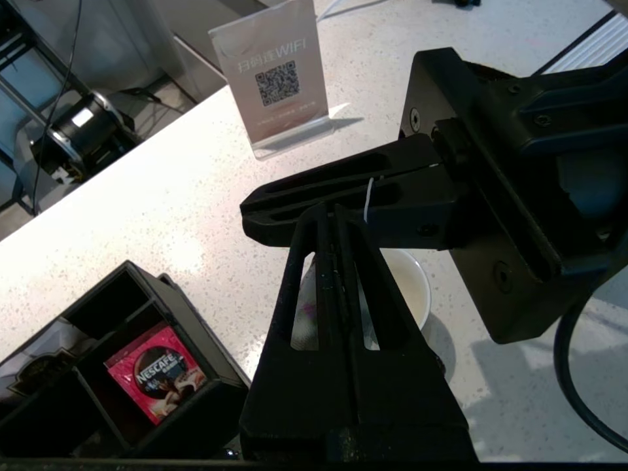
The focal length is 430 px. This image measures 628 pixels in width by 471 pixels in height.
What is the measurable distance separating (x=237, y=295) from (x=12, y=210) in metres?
1.504

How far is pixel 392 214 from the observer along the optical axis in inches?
5.74

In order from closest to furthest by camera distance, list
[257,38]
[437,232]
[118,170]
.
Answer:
[437,232], [257,38], [118,170]

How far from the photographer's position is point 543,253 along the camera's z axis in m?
0.121

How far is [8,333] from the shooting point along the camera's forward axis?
0.431m

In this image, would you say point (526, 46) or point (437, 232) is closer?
point (437, 232)

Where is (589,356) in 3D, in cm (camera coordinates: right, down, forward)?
(23.1, 10.2, 36.5)

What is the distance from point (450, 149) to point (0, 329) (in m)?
0.495

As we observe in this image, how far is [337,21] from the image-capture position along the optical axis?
24.10 inches

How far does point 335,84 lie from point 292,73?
11.5 cm

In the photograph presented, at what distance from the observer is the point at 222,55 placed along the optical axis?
1.333 ft

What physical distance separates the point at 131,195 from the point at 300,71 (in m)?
0.245

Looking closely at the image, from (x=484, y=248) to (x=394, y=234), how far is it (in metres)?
0.030

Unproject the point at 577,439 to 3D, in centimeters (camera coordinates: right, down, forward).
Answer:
(20.6, 16.0, 33.8)

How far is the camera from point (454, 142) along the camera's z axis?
14.9cm

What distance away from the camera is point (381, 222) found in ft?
0.486

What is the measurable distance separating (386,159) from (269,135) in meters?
0.363

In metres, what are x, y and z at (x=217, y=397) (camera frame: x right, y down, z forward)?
(-0.075, 0.125, 0.323)

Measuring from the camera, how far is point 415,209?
0.476 ft

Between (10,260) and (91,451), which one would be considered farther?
(10,260)

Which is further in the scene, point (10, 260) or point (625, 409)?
point (10, 260)

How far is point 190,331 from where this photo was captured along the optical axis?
333 millimetres

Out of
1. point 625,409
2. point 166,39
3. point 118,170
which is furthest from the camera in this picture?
point 166,39
